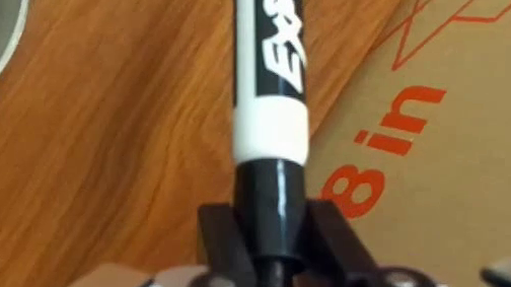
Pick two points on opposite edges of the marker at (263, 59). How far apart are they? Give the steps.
True span ≈ 1.7 cm
Opposite edges: (234, 59), (305, 59)
Span in pixels = 305 - 234 = 71 px
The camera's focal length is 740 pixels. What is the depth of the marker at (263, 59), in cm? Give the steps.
Distance from the camera = focal length × true span / span in pixels = 740 × 1.7 / 71 = 17.7 cm
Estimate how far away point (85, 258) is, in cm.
30.2
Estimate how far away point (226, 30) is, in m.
0.311
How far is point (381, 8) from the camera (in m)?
0.333
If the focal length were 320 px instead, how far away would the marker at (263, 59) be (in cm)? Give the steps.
Distance from the camera = focal length × true span / span in pixels = 320 × 1.7 / 71 = 7.7 cm
